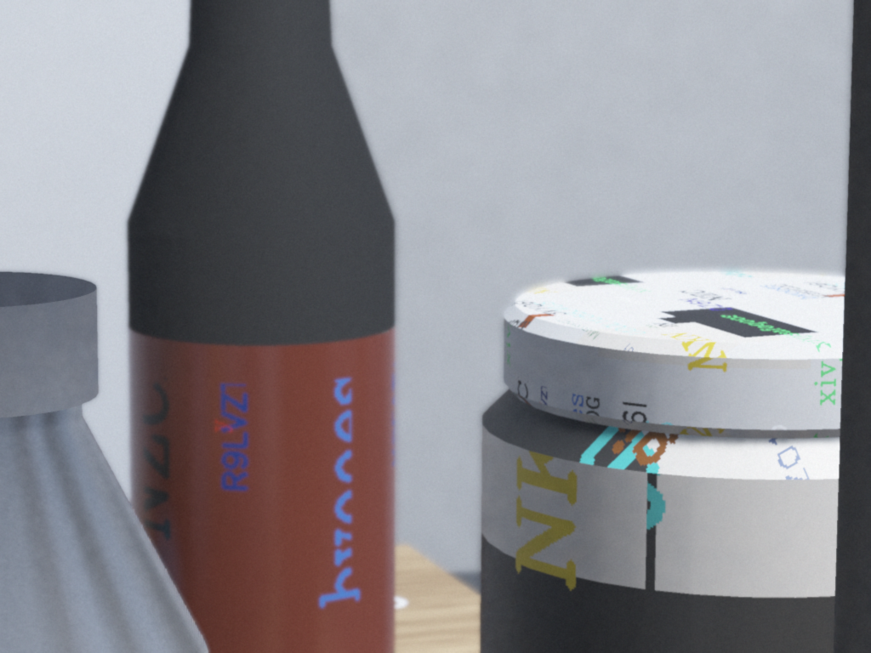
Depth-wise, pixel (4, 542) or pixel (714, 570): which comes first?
pixel (4, 542)
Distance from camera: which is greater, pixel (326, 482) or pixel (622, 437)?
pixel (326, 482)
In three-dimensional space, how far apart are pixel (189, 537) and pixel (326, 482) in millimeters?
32 mm
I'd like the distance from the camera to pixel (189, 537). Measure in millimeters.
579 mm
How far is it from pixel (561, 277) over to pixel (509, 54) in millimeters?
280 mm
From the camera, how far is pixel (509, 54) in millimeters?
3213 mm
